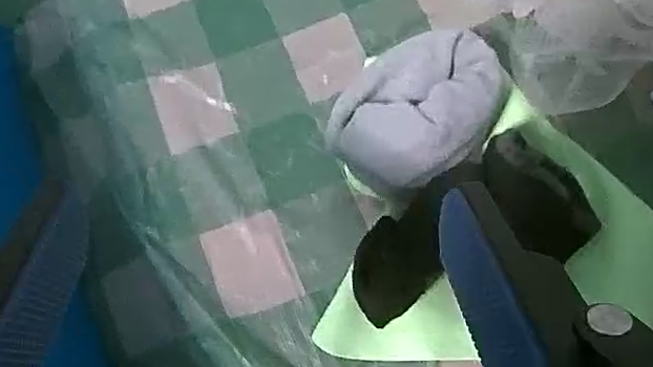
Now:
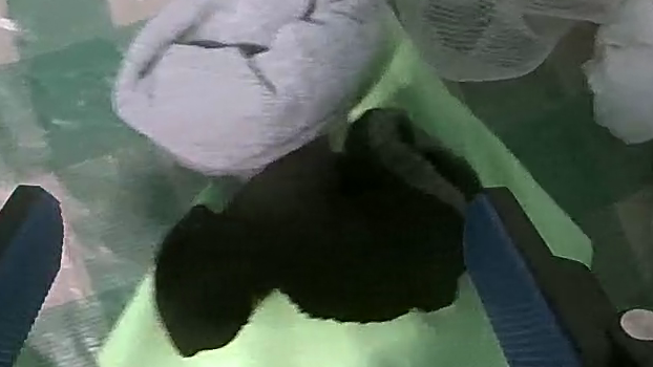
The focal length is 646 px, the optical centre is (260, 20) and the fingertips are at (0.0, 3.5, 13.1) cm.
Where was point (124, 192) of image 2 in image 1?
[325, 219]
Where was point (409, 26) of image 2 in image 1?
[519, 80]
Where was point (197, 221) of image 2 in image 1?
[383, 229]
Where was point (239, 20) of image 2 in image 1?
[405, 83]
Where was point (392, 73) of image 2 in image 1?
[510, 111]
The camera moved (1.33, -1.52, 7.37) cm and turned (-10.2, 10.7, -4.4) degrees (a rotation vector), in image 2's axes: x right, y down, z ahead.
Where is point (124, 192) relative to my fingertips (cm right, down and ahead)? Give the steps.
Match in image 1: (325, 219)
Lens distortion: small
Without the rotation = (325, 219) rotated by (10.2, -10.7, 4.4) degrees = (193, 98)
Disparity in y = 98 - 192 = -94 px
Pixels from centre = 98 - 20 = 78 px
Depth = (focal length * move down - pixels from centre * move ahead) / disparity = (646 * (-1.52) - 78 * 7.37) / (-94) = (-981.92 - 574.86) / (-94) = -1556.78 / (-94) = 16.6 cm
Right of the camera ~ -3.6 cm
Down from the camera ~ 4.6 cm
Offset = (right, down, depth) - fingertips = (-3.6, 4.6, 16.6) - (0.0, 3.5, 13.1) = (-3.6, 1.1, 3.5) cm
If I closed now, would that point be between the fingertips? no
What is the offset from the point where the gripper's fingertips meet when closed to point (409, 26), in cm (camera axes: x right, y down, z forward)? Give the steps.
Match in image 1: (519, 80)
Lens distortion: too large to triangulate
Depth ~ 17.6 cm
Right of the camera = (x - centre x) * depth / focal length = (409 - 260) * 17.6 / 646 = 4.1 cm
Down from the camera = (y - centre y) * depth / focal length = (26 - 20) * 17.6 / 646 = 0.2 cm
Offset = (right, down, depth) - fingertips = (4.1, 0.2, 17.6) - (0.0, 3.5, 13.1) = (4.1, -3.3, 4.5) cm
If I closed now, would that point be between the fingertips? no
